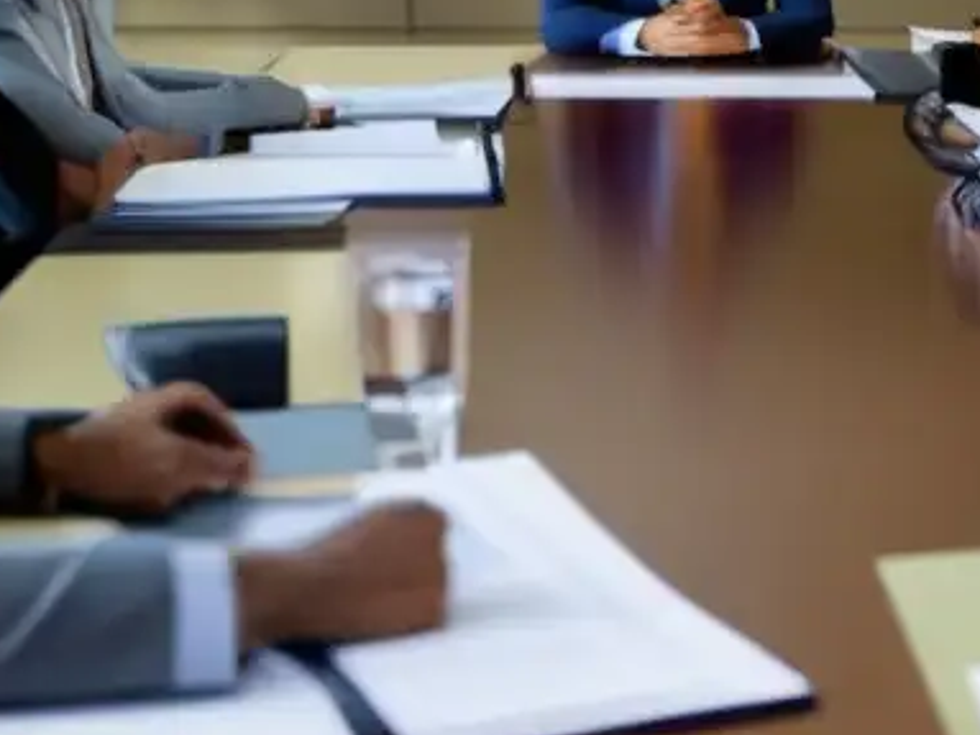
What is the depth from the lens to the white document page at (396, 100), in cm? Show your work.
Edges: (311, 105), (516, 89)
Physical size parallel to the image plane ≈ 28.2 cm
Size in the image = √((516 − 311)² + (105 − 89)²) = 206 px
Focal length ≈ 2840 px
Distance = focal length × physical size / size in the image = 2840 × 28.2 / 206 = 388.8 cm
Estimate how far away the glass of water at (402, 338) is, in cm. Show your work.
Edges: (408, 234), (408, 468)
Physical size parallel to the image plane ≈ 15.1 cm
Size in the image = 468 − 234 = 234 px
Distance = focal length × physical size / size in the image = 2840 × 15.1 / 234 = 183.3 cm
